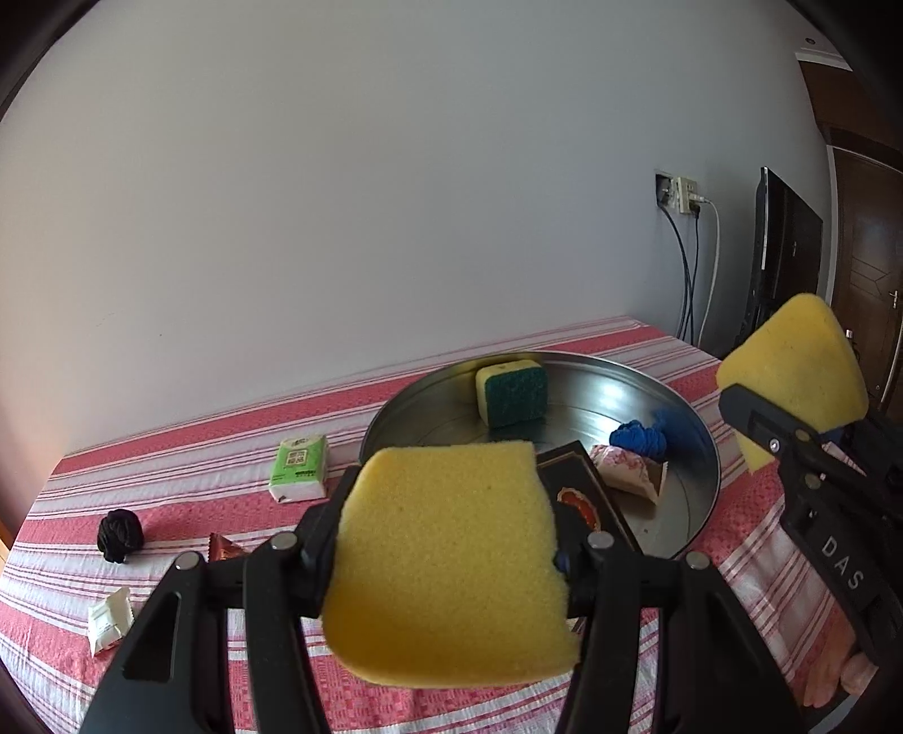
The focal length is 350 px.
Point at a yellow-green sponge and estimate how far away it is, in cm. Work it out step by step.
Pixel: (511, 393)
Edge pixels: (477, 401), (547, 386)
Apparent size = √((547 − 477)² + (401 − 386)²) = 72 px
Physical size ≈ 7.1 cm
Distance = focal length × physical size / apparent size = 350 × 7.1 / 72 = 34.5 cm
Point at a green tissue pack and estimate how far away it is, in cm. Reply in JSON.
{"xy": [299, 469], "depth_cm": 27.7}
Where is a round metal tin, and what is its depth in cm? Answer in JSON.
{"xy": [700, 429], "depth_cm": 22.4}
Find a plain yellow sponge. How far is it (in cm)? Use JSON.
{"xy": [446, 565], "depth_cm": 8.3}
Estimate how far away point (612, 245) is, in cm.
53.5
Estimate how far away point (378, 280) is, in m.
0.438
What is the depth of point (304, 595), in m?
0.070
